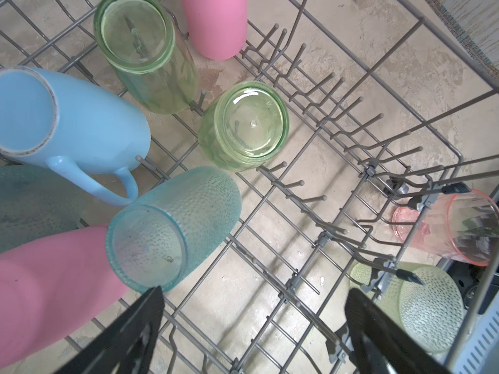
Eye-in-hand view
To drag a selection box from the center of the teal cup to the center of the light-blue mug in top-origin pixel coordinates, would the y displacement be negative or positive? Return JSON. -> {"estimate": "negative"}
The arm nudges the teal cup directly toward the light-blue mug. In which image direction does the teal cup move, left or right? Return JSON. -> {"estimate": "left"}
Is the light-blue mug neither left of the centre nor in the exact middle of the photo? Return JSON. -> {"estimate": "no"}
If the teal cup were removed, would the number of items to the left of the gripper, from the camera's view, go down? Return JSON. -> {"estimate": "yes"}
